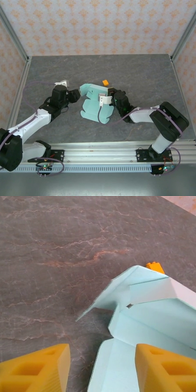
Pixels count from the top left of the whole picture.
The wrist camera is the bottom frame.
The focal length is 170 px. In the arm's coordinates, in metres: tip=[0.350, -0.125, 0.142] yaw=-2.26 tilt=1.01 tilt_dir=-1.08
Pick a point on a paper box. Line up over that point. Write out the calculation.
Paper box: pixel (167, 319)
Spot straight below the gripper: (46, 361)
Gap right in the picture ≈ 0.153 m
Gap up in the picture ≈ 0.057 m
Picture right, in the arm's axes = (cos(yaw), sin(yaw)) = (cos(-2.26), sin(-2.26)) = (-0.636, -0.772)
Picture up, in the arm's axes = (-sin(yaw), cos(yaw)) = (0.772, -0.636)
Move = gap right × picture right + gap up × picture up = 0.153 × (-0.636, -0.772) + 0.057 × (0.772, -0.636) = (-0.053, -0.154) m
New position = tip + move = (0.350, -0.125) + (-0.053, -0.154) = (0.297, -0.279) m
Distance to move = √((-0.053)² + (-0.154)²) = 0.163 m
Lined up to begin with (within 0.02 m)? 0.163 ≥ 0.02, so no
